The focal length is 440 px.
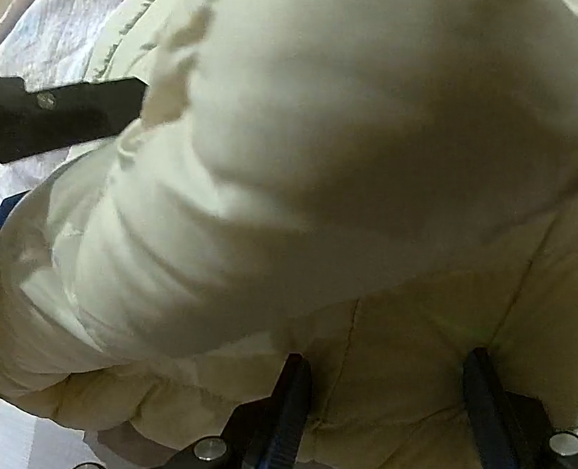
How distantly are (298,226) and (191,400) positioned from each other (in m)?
0.103

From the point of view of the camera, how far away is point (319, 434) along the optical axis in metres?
0.117

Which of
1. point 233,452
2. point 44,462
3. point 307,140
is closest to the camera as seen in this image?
point 307,140

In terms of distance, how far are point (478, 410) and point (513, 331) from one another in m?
0.025

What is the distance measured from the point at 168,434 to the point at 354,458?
71 millimetres

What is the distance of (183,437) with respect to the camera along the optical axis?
14.0 centimetres

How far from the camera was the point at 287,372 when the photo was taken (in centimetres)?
10.9

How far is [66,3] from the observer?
481mm

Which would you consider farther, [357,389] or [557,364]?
[357,389]

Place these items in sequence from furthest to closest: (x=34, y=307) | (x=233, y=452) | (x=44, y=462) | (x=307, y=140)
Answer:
(x=44, y=462) → (x=34, y=307) → (x=233, y=452) → (x=307, y=140)

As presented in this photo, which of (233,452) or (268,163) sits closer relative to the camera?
(268,163)

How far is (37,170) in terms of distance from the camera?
0.563 meters

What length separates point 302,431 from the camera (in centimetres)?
10.8

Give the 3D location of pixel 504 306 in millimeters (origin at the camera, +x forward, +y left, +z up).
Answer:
(103, -56, -19)

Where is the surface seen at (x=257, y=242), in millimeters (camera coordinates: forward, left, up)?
(64, 5, -1)

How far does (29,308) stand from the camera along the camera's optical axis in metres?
0.108

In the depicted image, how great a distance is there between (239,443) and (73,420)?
112 millimetres

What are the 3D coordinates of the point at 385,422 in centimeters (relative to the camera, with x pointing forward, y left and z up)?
(11.2, -2.5, -5.3)

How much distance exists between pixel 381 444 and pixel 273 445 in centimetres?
4.3

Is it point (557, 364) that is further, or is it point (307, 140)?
point (557, 364)

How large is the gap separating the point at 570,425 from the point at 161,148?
112mm

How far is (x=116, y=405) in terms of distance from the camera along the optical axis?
14.9cm

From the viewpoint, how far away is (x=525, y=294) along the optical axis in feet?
0.331
